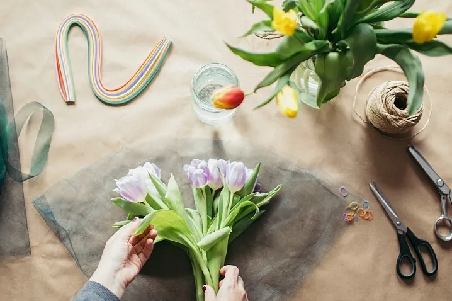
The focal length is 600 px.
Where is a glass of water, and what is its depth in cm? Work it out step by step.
Position in the image: (207, 87)
Endpoints: (208, 124), (214, 63)
Size in pixels = sqrt((214 - 208)**2 + (124 - 63)**2) = 61 px
True size ~ 11.1 cm
Distance = focal length * true size / size in pixels = 600 * 11.1 / 61 = 109.2 cm
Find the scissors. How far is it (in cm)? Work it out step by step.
Position in the image: (410, 237)
Endpoints: (372, 182), (427, 274)
Size in pixels = sqrt((427 - 372)**2 + (274 - 182)**2) = 107 px
True size ~ 19.7 cm
Distance = focal length * true size / size in pixels = 600 * 19.7 / 107 = 110.5 cm
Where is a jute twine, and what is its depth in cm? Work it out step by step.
Position in the image: (391, 107)
Endpoints: (362, 77), (418, 134)
Size in pixels = sqrt((418 - 362)**2 + (134 - 77)**2) = 80 px
True size ~ 13.9 cm
Distance = focal length * true size / size in pixels = 600 * 13.9 / 80 = 104.2 cm
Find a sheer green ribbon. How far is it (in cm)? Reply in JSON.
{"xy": [0, 153], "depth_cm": 107.9}
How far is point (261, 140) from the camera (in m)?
1.115
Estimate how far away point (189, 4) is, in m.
1.124
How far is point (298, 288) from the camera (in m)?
1.088
